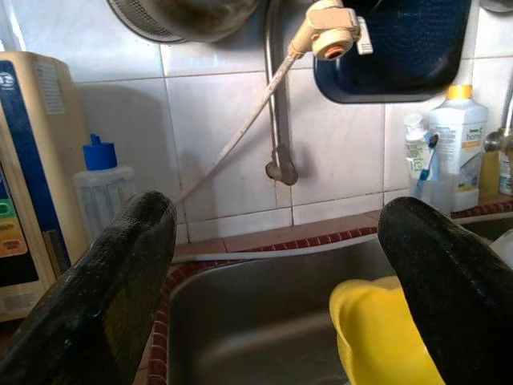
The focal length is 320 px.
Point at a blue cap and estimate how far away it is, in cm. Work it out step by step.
Pixel: (98, 154)
Opposite edges: (96, 135), (102, 169)
Size in pixels = sqrt((102 - 96)**2 + (169 - 135)**2) = 35 px
True size ~ 3.8 cm
Depth = focal length * true size / size in pixels = 320 * 3.8 / 35 = 34.7 cm
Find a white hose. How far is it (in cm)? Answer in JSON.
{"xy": [289, 60], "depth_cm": 39.1}
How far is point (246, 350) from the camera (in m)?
0.504
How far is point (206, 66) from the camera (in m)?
0.505
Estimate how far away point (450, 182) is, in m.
0.563
